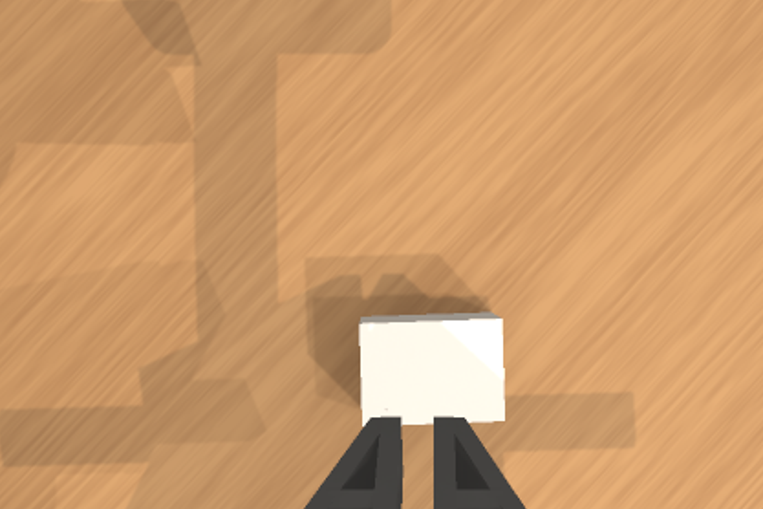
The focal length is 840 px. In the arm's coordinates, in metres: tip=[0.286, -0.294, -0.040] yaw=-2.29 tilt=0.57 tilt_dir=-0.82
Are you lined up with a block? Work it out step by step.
Block: at (432, 367)
Spot straight below the gripper: (406, 382)
Offset right in the image ≈ 0.006 m
Offset up in the image ≈ 0.004 m
Image right, in the arm's axes = (cos(yaw), sin(yaw)) = (cos(-2.29), sin(-2.29)) = (-0.659, -0.752)
Image up, in the arm's axes = (-sin(yaw), cos(yaw)) = (0.752, -0.659)
Move = offset right · image right + offset up · image up = 0.006 · (-0.659, -0.752) + 0.004 · (0.752, -0.659) = (-0.001, -0.007) m
Goal = tip + move = (0.286, -0.294) + (-0.001, -0.007) = (0.285, -0.301) m
Length of the move = √((-0.001)² + (-0.007)²) = 0.007 m
Lined up (within 0.02 m)? 0.007 < 0.02, so yes
